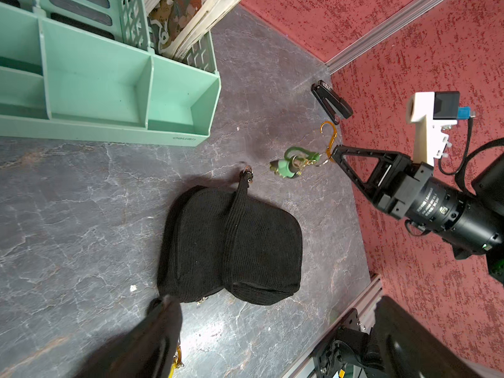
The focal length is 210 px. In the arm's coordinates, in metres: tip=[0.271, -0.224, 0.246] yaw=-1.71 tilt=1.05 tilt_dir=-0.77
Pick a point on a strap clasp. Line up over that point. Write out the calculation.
Strap clasp: at (248, 172)
Where the gripper would land: (136, 278)
Error right in the image ≈ 0.149 m
Error up in the image ≈ 0.164 m
Image right, in the arm's axes = (cos(yaw), sin(yaw)) = (cos(-1.71), sin(-1.71)) = (-0.139, -0.990)
Image up, in the arm's axes = (-sin(yaw), cos(yaw)) = (0.990, -0.139)
Move = error right × image right + error up × image up = 0.149 × (-0.139, -0.990) + 0.164 × (0.990, -0.139) = (0.142, -0.170) m
New position = tip + move = (0.271, -0.224) + (0.142, -0.170) = (0.413, -0.394) m
Distance to move = √(0.142² + (-0.170)²) = 0.222 m
Lined up before the move (within 0.02 m)? 0.222 ≥ 0.02, so no
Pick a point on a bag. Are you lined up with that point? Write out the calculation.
Bag: at (229, 249)
Where the gripper would land: (136, 278)
Error right in the image ≈ 0.091 m
Error up in the image ≈ 0.033 m
Image right, in the arm's axes = (cos(yaw), sin(yaw)) = (cos(-1.71), sin(-1.71)) = (-0.139, -0.990)
Image up, in the arm's axes = (-sin(yaw), cos(yaw)) = (0.990, -0.139)
Move = error right × image right + error up × image up = 0.091 × (-0.139, -0.990) + 0.033 × (0.990, -0.139) = (0.020, -0.095) m
New position = tip + move = (0.271, -0.224) + (0.020, -0.095) = (0.291, -0.319) m
Distance to move = √(0.020² + (-0.095)²) = 0.097 m
Lined up (within 0.02 m)? 0.097 ≥ 0.02, so no
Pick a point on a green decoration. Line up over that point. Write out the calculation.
Green decoration: at (291, 166)
Where the gripper would land: (136, 278)
Error right in the image ≈ 0.139 m
Error up in the image ≈ 0.140 m
Image right, in the arm's axes = (cos(yaw), sin(yaw)) = (cos(-1.71), sin(-1.71)) = (-0.139, -0.990)
Image up, in the arm's axes = (-sin(yaw), cos(yaw)) = (0.990, -0.139)
Move = error right × image right + error up × image up = 0.139 × (-0.139, -0.990) + 0.140 × (0.990, -0.139) = (0.119, -0.157) m
New position = tip + move = (0.271, -0.224) + (0.119, -0.157) = (0.390, -0.381) m
Distance to move = √(0.119² + (-0.157)²) = 0.197 m
Lined up before the move (within 0.02 m)? 0.197 ≥ 0.02, so no
